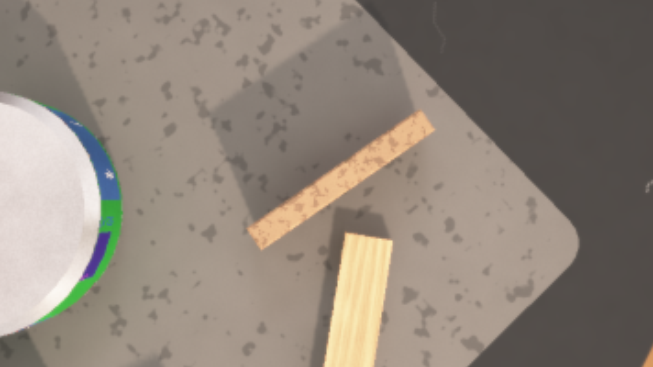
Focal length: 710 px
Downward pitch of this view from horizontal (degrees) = 88
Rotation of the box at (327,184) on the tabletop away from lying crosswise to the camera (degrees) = 35
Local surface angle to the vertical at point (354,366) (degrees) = 90
